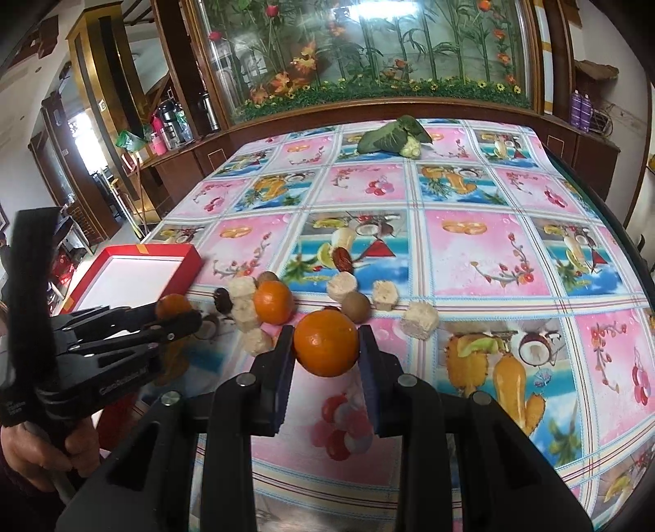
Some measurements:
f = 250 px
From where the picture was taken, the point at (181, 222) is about 39.0cm away.
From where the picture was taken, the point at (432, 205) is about 27.9cm away.
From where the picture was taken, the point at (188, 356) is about 19.7cm away.
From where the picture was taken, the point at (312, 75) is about 101.4cm away.
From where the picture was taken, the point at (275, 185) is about 40.9cm away.
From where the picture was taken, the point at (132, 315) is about 15.5cm away.
